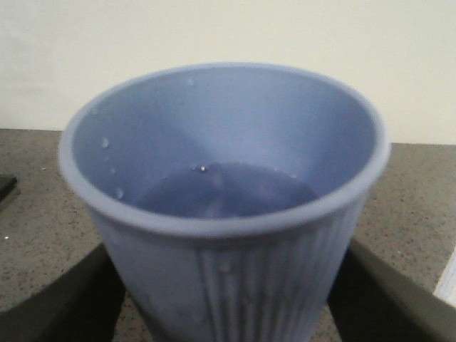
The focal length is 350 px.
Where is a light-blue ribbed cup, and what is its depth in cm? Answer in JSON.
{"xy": [247, 279], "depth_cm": 6.7}
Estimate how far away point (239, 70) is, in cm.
11.3
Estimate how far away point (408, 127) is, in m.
0.367
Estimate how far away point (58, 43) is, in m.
0.358
